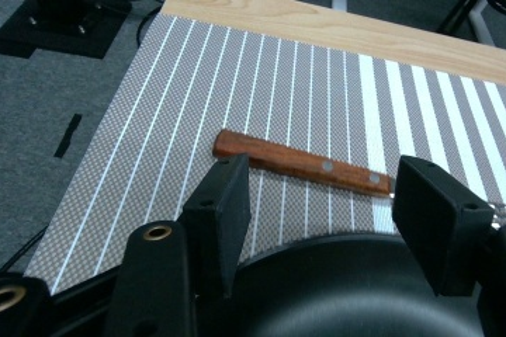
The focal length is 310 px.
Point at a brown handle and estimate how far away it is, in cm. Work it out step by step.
Pixel: (277, 157)
Opposite edges: (299, 177), (306, 153)
Span in pixels = √((306 - 299)² + (177 - 153)²) = 25 px
Actual span ≈ 1.4 cm
Depth = focal length · actual span / span in pixels = 310 · 1.4 / 25 = 17.4 cm
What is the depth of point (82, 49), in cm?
97.3
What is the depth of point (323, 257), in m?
0.125
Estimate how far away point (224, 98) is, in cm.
19.0
